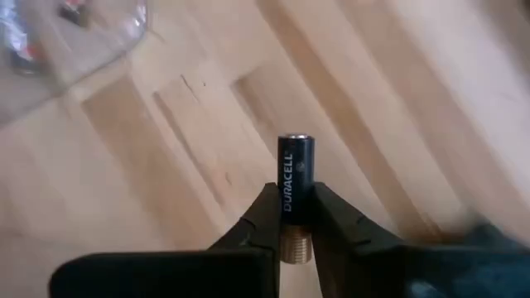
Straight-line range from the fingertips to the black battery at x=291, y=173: 0.8 in.
